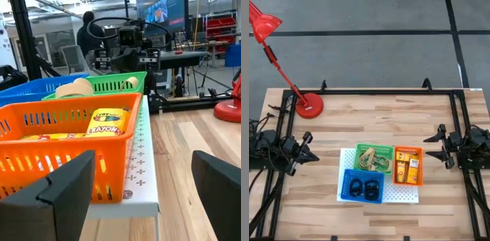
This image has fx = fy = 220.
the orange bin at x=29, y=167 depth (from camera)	0.148 metres
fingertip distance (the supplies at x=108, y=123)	0.096 metres
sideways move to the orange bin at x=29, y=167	Left 0.074 metres
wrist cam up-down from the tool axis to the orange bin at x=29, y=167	Down 0.025 metres
